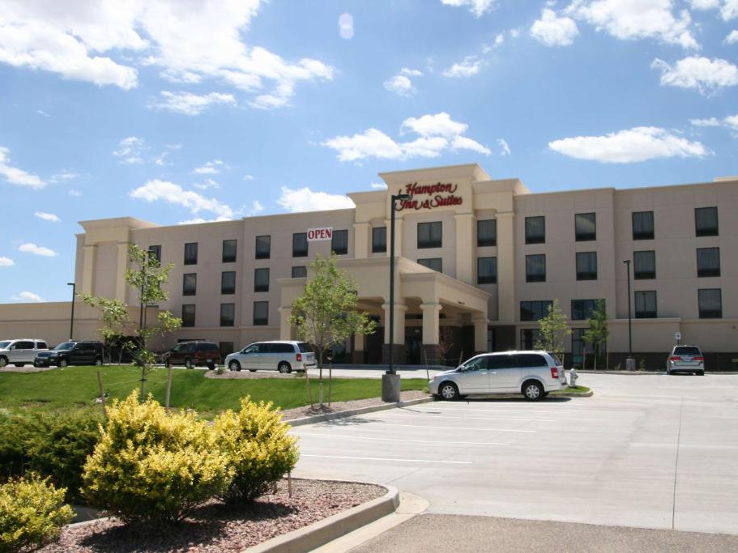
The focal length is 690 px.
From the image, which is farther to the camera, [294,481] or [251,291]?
[251,291]

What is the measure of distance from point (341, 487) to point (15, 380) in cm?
2520

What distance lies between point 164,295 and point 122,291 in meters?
55.8

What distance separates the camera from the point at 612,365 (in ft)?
165

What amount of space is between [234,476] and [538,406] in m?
17.4

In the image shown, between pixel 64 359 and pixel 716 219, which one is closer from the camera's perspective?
pixel 64 359

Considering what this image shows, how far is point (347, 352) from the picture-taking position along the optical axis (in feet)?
175

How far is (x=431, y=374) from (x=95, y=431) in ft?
98.8

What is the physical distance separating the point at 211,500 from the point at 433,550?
2.78 meters

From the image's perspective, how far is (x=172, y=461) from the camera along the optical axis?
6097 mm

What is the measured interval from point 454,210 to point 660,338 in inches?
707

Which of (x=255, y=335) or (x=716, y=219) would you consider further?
(x=255, y=335)

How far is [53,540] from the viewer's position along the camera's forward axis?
587cm

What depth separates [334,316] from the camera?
2317 centimetres

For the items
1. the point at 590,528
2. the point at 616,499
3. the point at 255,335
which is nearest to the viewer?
the point at 590,528

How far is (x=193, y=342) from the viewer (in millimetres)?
42524

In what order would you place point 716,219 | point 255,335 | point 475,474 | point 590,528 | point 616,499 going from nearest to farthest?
point 590,528
point 616,499
point 475,474
point 716,219
point 255,335

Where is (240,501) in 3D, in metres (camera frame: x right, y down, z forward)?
(-1.39, 2.43, 7.48)

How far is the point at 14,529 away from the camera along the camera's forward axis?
17.7 feet

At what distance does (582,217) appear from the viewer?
52.7 meters

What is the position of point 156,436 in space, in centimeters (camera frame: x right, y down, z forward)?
(-198, 149, 645)

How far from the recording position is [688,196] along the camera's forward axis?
50484mm

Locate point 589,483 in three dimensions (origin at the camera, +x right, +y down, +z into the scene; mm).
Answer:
(3141, 2957, 9877)
